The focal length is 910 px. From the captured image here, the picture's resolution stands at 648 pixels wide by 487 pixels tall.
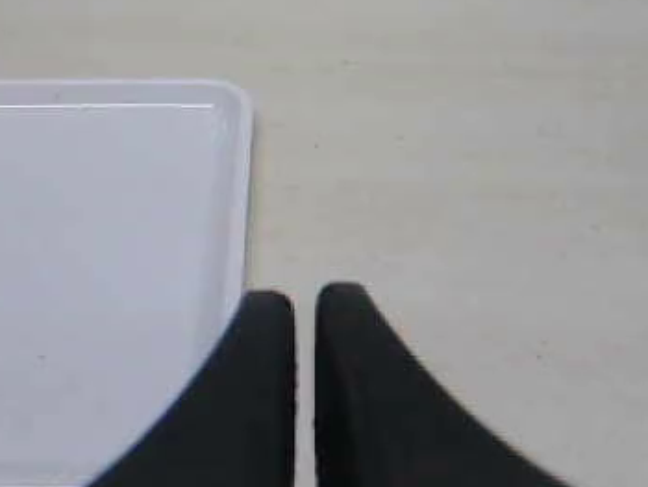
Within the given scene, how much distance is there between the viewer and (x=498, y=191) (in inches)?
17.74

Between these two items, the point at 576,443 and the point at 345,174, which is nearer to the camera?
the point at 576,443

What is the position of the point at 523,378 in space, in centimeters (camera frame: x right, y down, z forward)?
(7.6, 5.1, 36.5)

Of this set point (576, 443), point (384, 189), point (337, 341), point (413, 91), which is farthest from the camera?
point (413, 91)

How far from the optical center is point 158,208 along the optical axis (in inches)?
17.16

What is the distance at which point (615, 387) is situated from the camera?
0.363m

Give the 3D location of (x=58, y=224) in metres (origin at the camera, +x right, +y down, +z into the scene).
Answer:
(-0.125, -0.008, 0.427)

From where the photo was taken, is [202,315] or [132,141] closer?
[202,315]

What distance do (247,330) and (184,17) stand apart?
521 mm

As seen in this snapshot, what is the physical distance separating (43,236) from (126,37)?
199mm

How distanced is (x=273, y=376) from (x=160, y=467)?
1.9 centimetres

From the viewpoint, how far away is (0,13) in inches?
23.52

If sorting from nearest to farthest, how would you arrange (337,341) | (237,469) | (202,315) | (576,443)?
(237,469), (337,341), (576,443), (202,315)

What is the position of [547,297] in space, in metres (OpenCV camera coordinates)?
(0.094, 0.022, 0.397)

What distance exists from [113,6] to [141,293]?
288 millimetres

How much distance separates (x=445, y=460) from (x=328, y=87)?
0.459m

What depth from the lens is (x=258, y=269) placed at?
40.5 cm

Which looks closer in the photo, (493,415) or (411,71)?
(493,415)

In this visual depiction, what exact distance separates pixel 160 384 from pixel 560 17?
376mm

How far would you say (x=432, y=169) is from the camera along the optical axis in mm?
464

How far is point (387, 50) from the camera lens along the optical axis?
0.555 meters

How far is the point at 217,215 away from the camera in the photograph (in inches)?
17.06

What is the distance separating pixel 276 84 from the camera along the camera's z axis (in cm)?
52.6
